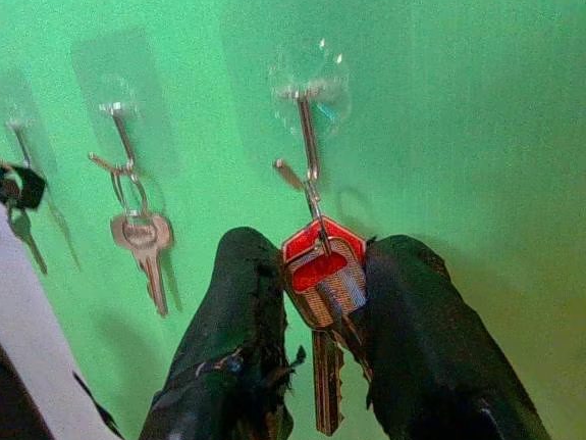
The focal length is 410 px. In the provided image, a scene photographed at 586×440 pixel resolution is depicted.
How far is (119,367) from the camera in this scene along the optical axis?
0.328 m

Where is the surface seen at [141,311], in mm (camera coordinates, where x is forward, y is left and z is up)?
(259, 95, -57)

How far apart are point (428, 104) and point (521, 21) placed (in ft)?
0.087

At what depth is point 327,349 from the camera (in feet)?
0.359

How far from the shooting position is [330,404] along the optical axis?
11.1cm

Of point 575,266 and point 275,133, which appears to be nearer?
point 575,266

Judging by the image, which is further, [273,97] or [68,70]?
[68,70]

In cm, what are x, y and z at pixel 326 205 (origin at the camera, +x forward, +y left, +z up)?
(13.8, -1.1, 0.5)

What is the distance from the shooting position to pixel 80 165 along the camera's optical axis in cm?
22.7

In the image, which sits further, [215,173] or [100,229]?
[100,229]

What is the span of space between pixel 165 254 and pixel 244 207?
0.239 feet

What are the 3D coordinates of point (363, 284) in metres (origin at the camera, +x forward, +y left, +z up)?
(0.105, -0.018, -0.016)

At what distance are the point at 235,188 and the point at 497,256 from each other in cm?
9.4

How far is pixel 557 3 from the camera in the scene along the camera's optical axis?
0.273 ft

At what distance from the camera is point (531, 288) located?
0.363 feet

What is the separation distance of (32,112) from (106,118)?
2.97 inches

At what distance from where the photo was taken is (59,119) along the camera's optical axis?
220 millimetres

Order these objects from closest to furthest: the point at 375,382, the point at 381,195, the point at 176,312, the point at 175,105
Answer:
the point at 375,382, the point at 381,195, the point at 175,105, the point at 176,312

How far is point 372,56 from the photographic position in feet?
0.358

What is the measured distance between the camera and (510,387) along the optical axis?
0.064 metres

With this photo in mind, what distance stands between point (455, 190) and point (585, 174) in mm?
29

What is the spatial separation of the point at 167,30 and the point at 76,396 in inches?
17.74

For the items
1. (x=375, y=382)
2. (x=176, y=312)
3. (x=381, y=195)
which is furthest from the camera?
(x=176, y=312)
